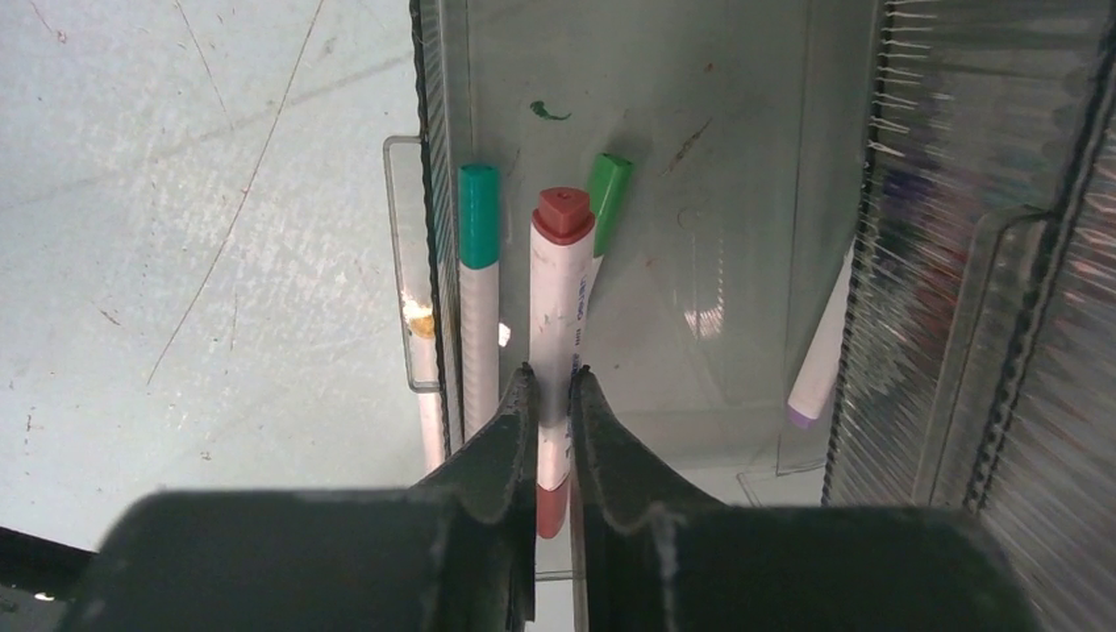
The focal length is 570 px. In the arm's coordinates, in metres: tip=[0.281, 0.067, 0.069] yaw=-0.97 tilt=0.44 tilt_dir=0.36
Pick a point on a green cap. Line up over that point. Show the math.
Green cap: at (478, 178)
Where the gripper would land: (538, 290)
Gap right in the image ≈ -0.018 m
Gap up in the image ≈ 0.043 m
Image right, in the arm's axes = (cos(yaw), sin(yaw)) = (cos(-0.97), sin(-0.97)) = (0.565, -0.825)
Image up, in the arm's axes = (-sin(yaw), cos(yaw)) = (0.825, 0.565)
Move = gap right × image right + gap up × image up = -0.018 × (0.565, -0.825) + 0.043 × (0.825, 0.565) = (0.025, 0.039) m
New position = tip + move = (0.281, 0.067) + (0.025, 0.039) = (0.306, 0.106) m
Length of the move = √(0.025² + 0.039²) = 0.046 m
Lined up before moving (within 0.02 m)? 0.046 ≥ 0.02, so no
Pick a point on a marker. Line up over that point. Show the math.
Marker: at (563, 223)
Where the gripper would land: (538, 290)
Gap right in the image ≈ -0.001 m
Gap up in the image ≈ 0.049 m
Image right, in the arm's axes = (cos(yaw), sin(yaw)) = (cos(-0.97), sin(-0.97)) = (0.565, -0.825)
Image up, in the arm's axes = (-sin(yaw), cos(yaw)) = (0.825, 0.565)
Move = gap right × image right + gap up × image up = -0.001 × (0.565, -0.825) + 0.049 × (0.825, 0.565) = (0.040, 0.029) m
New position = tip + move = (0.281, 0.067) + (0.040, 0.029) = (0.321, 0.096) m
Length of the move = √(0.040² + 0.029²) = 0.049 m
Lined up before moving (within 0.02 m)? 0.049 ≥ 0.02, so no
